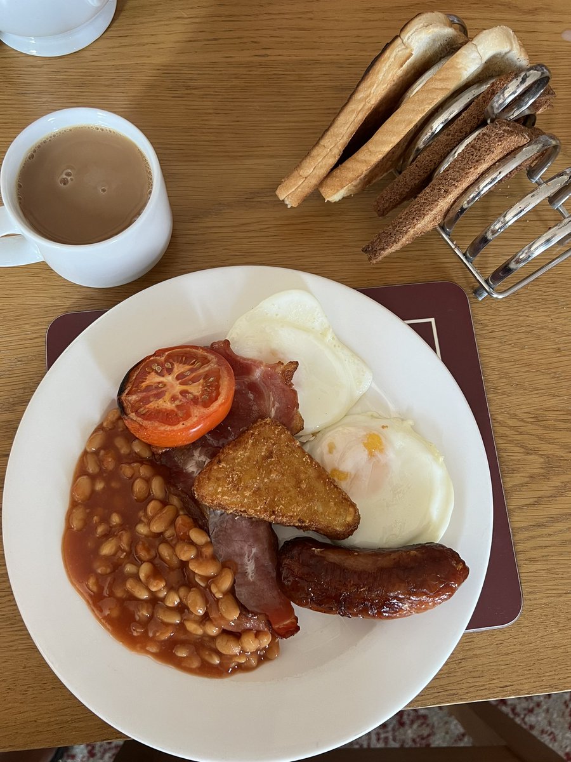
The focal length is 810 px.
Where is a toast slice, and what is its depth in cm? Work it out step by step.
Location: (421, 106)
Endpoints: (323, 197), (512, 33)
Size in pixels = √((512 - 323)² + (197 - 33)²) = 250 px
True size ≈ 13.2 cm
Depth = focal length · true size / size in pixels = 810 · 13.2 / 250 = 42.8 cm
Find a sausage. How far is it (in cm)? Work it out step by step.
Location: (369, 578)
Endpoints: (279, 575), (464, 580)
Size in pixels = √((464 - 279)² + (580 - 575)²) = 185 px
True size ≈ 9.2 cm
Depth = focal length · true size / size in pixels = 810 · 9.2 / 185 = 40.3 cm
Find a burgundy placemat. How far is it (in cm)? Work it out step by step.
Location: (464, 366)
Endpoints: (68, 312), (518, 575)
Size in pixels = √((518 - 68)² + (575 - 312)²) = 521 px
True size ≈ 31.1 cm
Depth = focal length · true size / size in pixels = 810 · 31.1 / 521 = 48.4 cm
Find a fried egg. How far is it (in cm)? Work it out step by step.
Location: (387, 479)
Endpoints: (337, 423), (439, 538)
Size in pixels = √((439 - 337)² + (538 - 423)²) = 154 px
True size ≈ 8.3 cm
Depth = focal length · true size / size in pixels = 810 · 8.3 / 154 = 43.7 cm
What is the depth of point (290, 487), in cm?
41.5
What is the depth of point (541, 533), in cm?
46.6
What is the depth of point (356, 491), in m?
0.44
